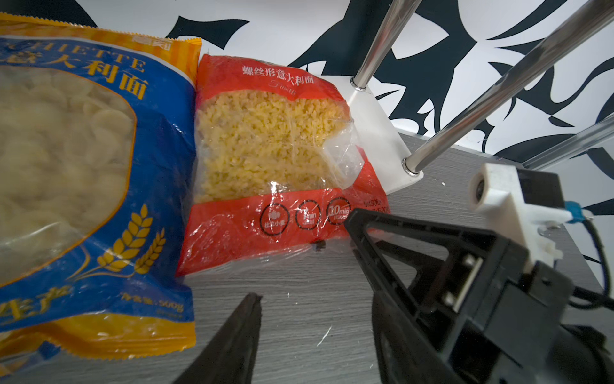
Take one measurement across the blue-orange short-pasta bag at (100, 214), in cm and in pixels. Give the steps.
Physical size ≈ 21.4 cm
Endpoints: (100, 29), (100, 357)
Size in pixels = 357 − 29 = 328 px
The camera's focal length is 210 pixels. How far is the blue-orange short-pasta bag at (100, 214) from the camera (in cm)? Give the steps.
Distance = focal length × physical size / size in pixels = 210 × 21.4 / 328 = 13.7 cm
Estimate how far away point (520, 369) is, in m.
0.087
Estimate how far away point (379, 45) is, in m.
0.307
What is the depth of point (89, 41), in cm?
15.9
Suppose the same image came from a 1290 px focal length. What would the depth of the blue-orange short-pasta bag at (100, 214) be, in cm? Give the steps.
Distance = focal length × physical size / size in pixels = 1290 × 21.4 / 328 = 84.2 cm
